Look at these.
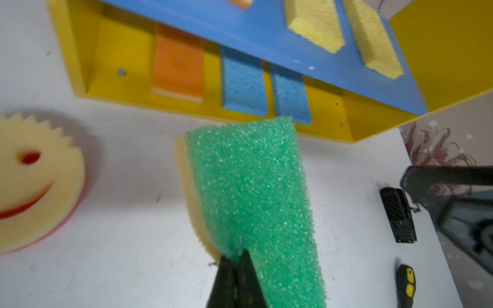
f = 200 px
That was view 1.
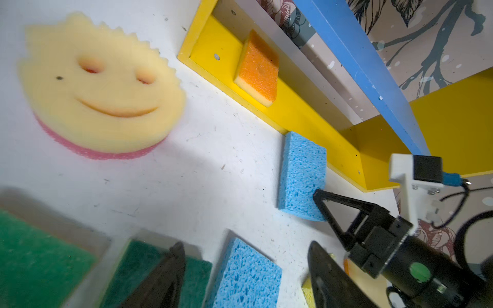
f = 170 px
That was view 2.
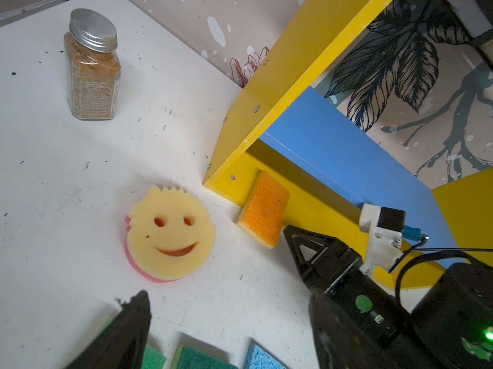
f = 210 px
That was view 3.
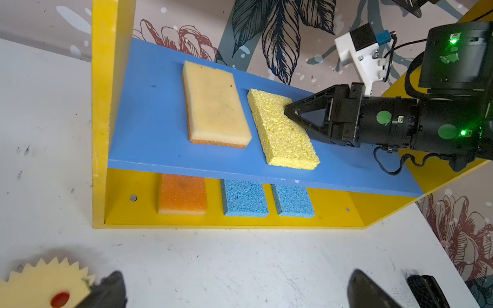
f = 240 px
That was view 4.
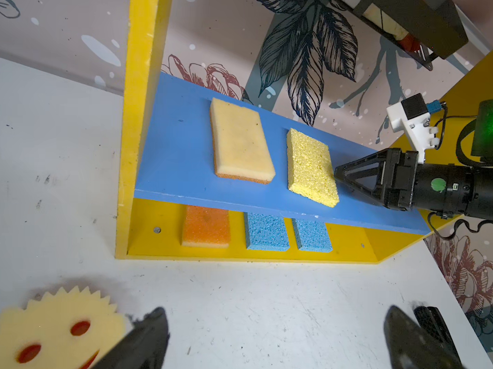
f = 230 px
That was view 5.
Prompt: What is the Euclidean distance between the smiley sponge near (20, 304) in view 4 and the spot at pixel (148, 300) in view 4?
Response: 4.7 inches

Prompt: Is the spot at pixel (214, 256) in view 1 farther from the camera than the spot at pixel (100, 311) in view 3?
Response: no

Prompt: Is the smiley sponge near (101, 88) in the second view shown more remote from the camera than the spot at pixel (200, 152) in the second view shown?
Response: no

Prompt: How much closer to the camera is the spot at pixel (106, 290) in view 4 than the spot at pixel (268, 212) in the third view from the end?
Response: 10.7 inches

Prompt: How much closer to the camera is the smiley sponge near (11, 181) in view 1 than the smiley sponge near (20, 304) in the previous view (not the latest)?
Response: 2.3 inches

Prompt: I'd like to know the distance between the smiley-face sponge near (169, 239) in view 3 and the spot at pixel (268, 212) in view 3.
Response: 6.8 inches

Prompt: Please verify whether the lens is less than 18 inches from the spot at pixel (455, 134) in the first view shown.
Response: no

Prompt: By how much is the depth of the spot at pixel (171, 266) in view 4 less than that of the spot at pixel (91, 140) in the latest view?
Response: 3.9 inches

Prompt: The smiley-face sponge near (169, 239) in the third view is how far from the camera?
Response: 9.1 inches

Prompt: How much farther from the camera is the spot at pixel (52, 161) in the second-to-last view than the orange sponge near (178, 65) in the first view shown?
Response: 2.2 inches

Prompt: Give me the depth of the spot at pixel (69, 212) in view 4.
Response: 11.6 inches

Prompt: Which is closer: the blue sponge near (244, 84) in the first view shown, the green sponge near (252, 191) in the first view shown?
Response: the green sponge

